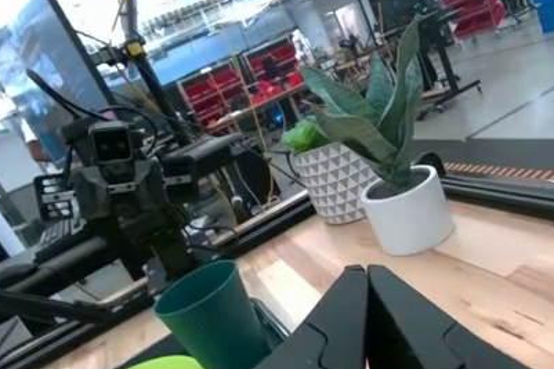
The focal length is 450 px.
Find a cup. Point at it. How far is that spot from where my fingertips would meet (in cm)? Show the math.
Where the fingertips would meet: at (364, 287), depth ~ 10.9 cm
Cup: at (203, 310), depth ~ 34.8 cm
Forward = object depth - fingertip depth = 34.8 - 10.9 = 23.9 cm
Right of the fingertips ~ -10.1 cm
Down from the fingertips ~ 5.9 cm
Distance = sqrt(forward**2 + right**2 + down**2) = sqrt(23.9**2 + (-10.1)**2 + 5.9**2) = 26.6 cm
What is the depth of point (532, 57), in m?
4.66
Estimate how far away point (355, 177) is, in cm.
65.2
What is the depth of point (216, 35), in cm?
484.7
